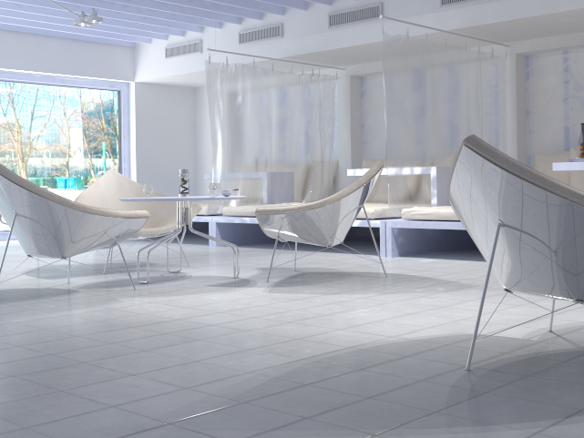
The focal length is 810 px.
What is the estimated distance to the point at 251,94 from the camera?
335 inches

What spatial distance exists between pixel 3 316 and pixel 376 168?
93.1 inches

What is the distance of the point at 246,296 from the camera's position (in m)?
4.46

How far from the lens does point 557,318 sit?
11.5 feet

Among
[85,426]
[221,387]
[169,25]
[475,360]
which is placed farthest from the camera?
[169,25]

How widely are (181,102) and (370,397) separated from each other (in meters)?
9.44

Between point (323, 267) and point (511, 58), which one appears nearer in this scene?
point (323, 267)

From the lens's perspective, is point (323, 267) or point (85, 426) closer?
point (85, 426)

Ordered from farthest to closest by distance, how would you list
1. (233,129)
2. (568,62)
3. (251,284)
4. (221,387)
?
(233,129) → (568,62) → (251,284) → (221,387)

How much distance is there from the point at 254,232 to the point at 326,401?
20.4 feet

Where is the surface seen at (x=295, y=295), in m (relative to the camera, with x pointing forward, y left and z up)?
(4.45, -0.02, -0.42)

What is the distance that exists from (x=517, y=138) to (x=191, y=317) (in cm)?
508

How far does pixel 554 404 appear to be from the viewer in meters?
2.16

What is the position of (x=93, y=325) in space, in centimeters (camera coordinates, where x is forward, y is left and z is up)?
(364, 87, -47)

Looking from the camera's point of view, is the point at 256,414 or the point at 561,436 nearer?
the point at 561,436

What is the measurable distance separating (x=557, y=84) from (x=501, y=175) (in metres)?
5.75

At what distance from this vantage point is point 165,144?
11141mm

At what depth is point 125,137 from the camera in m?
10.9

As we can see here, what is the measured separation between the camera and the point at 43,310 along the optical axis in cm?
412

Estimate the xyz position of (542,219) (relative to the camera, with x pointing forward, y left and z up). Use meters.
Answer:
(2.49, -0.78, 0.00)

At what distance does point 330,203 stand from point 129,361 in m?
2.25

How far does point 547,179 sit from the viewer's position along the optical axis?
7.95ft

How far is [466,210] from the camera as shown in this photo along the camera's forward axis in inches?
110
